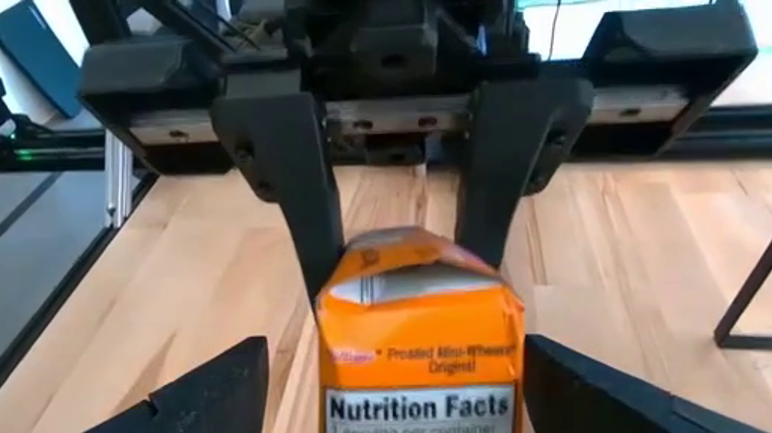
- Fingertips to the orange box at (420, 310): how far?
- The distance separating the orange box at (420, 310) from the fingertips is 0.9 in.
